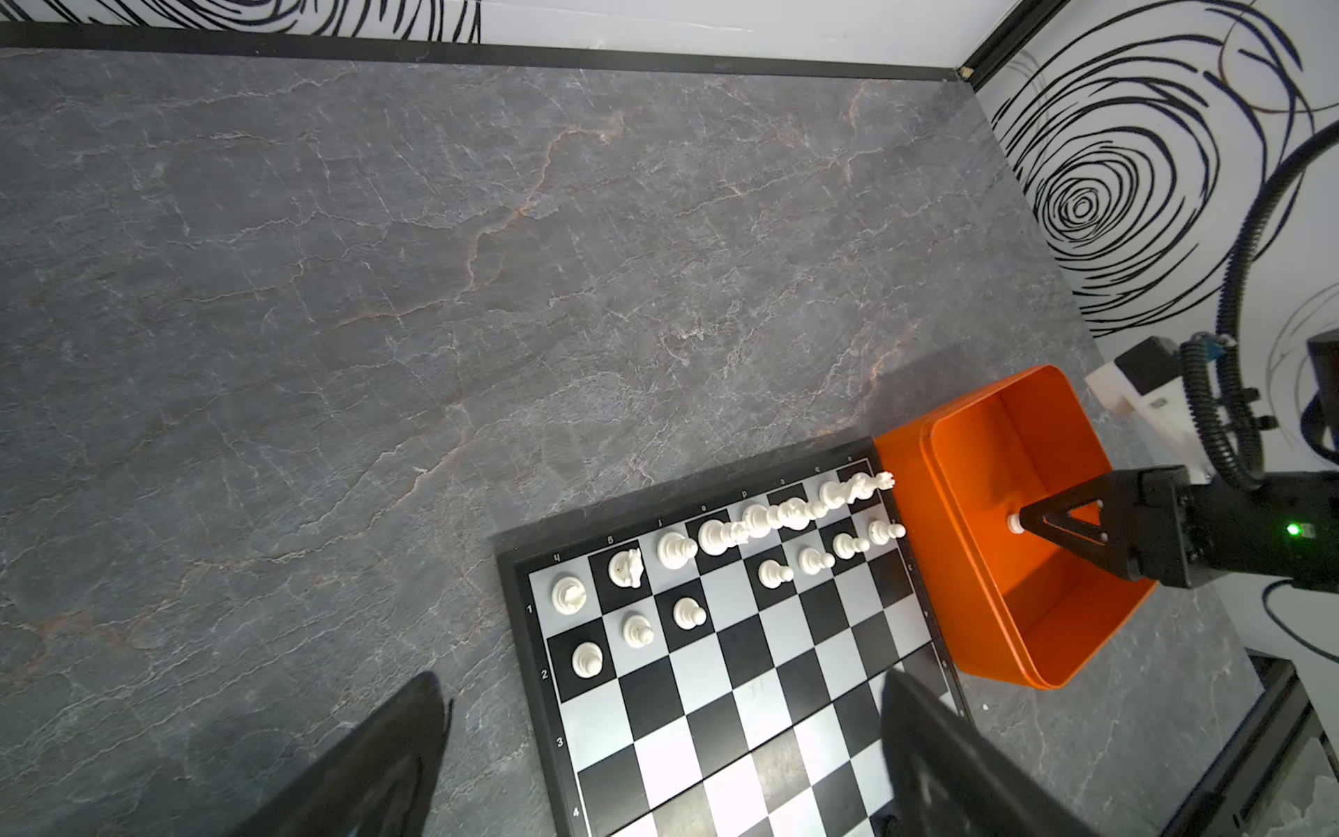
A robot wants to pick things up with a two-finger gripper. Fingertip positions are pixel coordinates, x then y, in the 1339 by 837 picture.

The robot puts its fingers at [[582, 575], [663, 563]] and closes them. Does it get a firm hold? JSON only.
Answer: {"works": true}

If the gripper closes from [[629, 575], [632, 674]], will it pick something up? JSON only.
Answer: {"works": false, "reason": "finger_hits_object"}

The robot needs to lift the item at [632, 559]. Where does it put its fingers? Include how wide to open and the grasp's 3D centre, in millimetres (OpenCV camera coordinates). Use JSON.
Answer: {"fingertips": [[597, 572], [649, 566]], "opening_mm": 30, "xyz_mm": [-23, 75, 264]}

